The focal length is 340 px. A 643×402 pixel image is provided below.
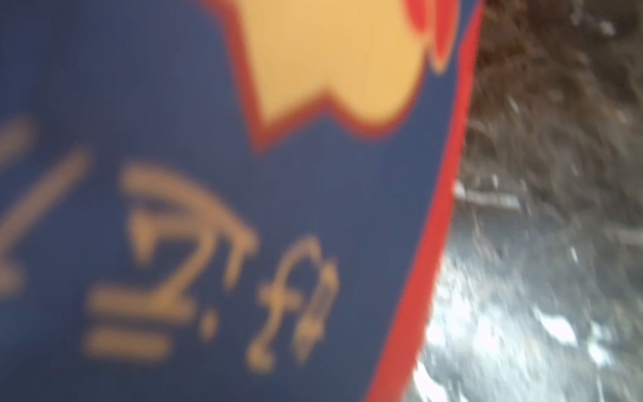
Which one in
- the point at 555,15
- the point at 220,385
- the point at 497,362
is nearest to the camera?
the point at 220,385

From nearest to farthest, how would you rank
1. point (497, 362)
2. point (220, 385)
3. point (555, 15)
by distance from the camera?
point (220, 385) → point (555, 15) → point (497, 362)

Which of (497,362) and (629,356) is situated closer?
(629,356)

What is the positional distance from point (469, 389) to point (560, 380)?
0.04 metres

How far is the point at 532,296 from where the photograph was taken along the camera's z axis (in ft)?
0.52

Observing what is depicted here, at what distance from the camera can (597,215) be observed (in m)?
0.14

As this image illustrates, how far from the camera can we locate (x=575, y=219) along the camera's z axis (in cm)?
14.5

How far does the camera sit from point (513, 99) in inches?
5.69

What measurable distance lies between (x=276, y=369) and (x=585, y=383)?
0.15 m

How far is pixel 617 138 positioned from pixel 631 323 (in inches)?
2.45

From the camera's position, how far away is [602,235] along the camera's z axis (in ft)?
0.47

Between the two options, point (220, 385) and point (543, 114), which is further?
point (543, 114)

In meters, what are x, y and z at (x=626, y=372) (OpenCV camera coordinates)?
(0.108, 0.058, 0.150)

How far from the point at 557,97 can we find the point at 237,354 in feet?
0.46

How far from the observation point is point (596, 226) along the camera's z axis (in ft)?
0.47

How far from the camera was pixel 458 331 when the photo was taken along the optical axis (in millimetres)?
178

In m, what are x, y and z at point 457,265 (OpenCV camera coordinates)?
(0.059, 0.027, 0.171)

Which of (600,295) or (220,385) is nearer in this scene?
(220,385)

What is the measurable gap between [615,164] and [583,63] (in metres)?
0.03

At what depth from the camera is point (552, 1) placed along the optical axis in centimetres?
13.1

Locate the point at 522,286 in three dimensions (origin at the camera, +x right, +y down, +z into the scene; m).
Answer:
(0.080, 0.032, 0.160)

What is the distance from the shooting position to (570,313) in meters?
0.15

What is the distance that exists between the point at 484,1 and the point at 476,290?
11.3 cm
